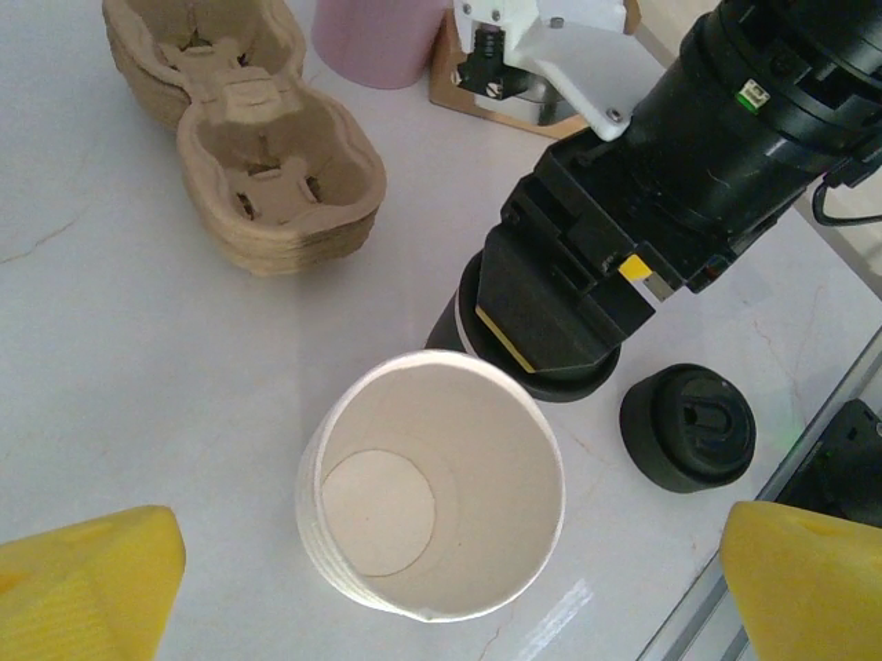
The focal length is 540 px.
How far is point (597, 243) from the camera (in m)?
0.172
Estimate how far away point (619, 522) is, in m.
0.368
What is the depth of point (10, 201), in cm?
32.7
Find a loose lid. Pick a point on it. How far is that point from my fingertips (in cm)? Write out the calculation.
Where the fingertips would meet: at (450, 531), depth ≈ 9.4 cm
Loose lid: at (686, 427), depth ≈ 36.2 cm
Forward = object depth − fingertip depth = 36.2 − 9.4 = 26.8 cm
Right of the fingertips ≈ 16.3 cm
Down from the fingertips ≈ 3.1 cm
Distance = √(forward² + right² + down²) = √(26.8² + 16.3² + 3.1²) = 31.5 cm
